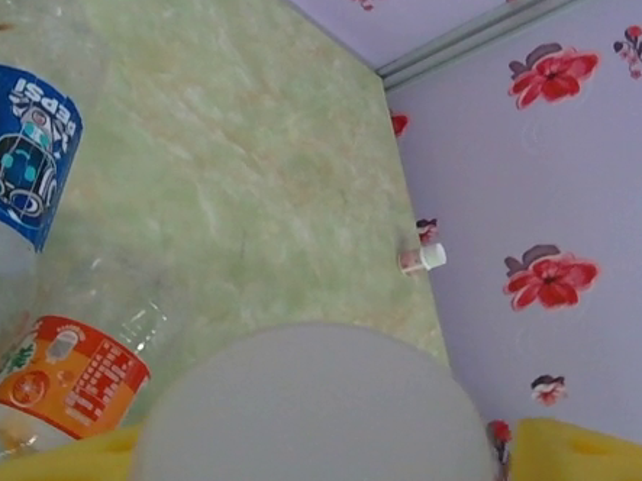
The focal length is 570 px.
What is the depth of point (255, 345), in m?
0.078
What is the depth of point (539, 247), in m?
0.746
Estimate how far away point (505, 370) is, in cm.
74.4
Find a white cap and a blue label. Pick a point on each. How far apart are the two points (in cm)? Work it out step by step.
White cap: at (322, 451), depth ~ 6.5 cm
Blue label: at (0, 147), depth ~ 23.1 cm
Gap in the image plane ~ 15.1 cm
Depth gap = 23.1 - 6.5 = 16.6 cm
Distance = sqrt(gap in the image plane**2 + depth gap**2) = sqrt(15.1**2 + 16.6**2) = 22.4 cm
